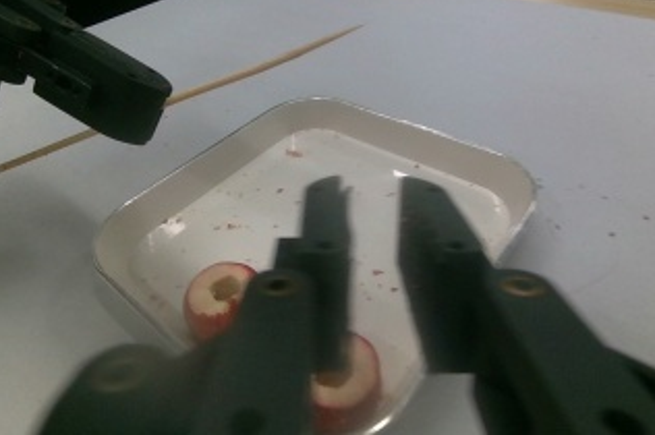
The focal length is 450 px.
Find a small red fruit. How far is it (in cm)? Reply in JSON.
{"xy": [216, 286], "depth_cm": 16.3}
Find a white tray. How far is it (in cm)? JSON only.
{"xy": [216, 212], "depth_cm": 21.9}
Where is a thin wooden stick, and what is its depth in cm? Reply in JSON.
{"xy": [305, 48], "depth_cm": 35.8}
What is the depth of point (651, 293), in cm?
16.2
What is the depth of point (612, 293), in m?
0.164
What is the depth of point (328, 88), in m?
0.306
